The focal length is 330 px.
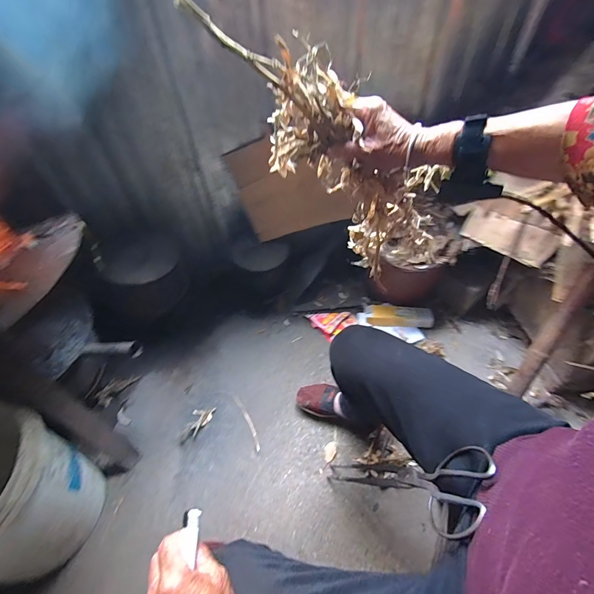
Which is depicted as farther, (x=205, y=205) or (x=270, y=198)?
(x=205, y=205)

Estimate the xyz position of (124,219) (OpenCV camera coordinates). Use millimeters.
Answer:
(-510, -231, 998)

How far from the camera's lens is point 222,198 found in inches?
41.15

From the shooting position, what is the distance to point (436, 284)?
1.066 meters

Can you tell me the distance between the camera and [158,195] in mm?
999

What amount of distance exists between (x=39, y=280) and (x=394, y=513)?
2.877 feet

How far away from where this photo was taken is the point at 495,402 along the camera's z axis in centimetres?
44.7

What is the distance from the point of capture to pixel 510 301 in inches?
39.11

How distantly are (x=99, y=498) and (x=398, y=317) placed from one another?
37.17 inches

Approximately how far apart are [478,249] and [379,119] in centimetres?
66.8

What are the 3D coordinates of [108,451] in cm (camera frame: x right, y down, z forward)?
(-46.2, 38.0, 82.7)

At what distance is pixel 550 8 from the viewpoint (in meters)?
0.817

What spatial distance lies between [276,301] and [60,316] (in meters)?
0.624

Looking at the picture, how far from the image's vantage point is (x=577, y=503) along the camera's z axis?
22.1 centimetres

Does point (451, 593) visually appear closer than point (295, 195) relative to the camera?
Yes

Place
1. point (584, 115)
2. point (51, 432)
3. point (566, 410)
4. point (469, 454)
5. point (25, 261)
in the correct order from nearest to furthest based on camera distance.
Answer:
1. point (584, 115)
2. point (469, 454)
3. point (25, 261)
4. point (51, 432)
5. point (566, 410)

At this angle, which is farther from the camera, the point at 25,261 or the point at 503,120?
the point at 25,261

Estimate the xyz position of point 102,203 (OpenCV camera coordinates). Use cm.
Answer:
(-54.7, -26.3, 95.2)

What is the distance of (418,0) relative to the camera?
79.3 centimetres

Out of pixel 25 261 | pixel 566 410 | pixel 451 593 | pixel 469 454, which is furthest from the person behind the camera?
pixel 566 410

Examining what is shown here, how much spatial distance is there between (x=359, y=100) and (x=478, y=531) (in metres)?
0.498

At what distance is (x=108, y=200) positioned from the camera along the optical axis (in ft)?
3.137

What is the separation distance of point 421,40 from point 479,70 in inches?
7.92
